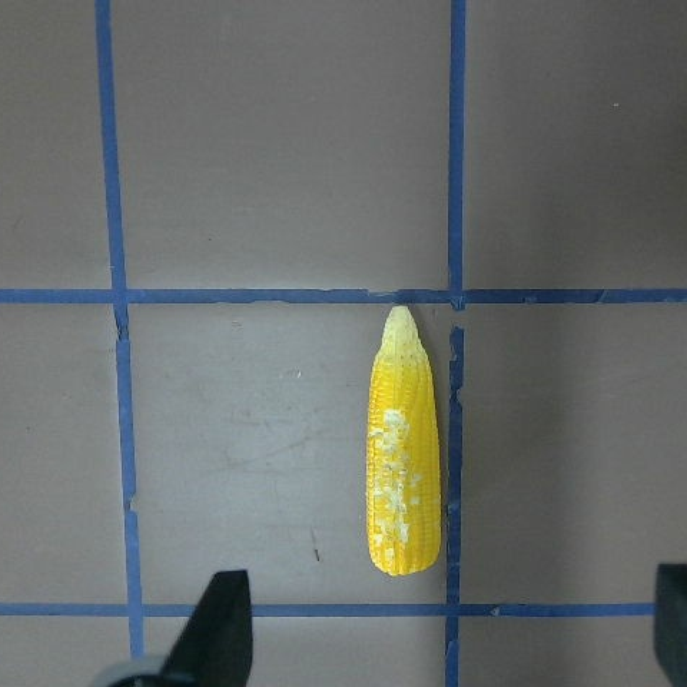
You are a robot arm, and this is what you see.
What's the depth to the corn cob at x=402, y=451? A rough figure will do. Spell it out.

four hundred forty-four millimetres

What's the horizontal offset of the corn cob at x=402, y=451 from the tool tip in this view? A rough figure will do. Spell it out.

left by ten millimetres

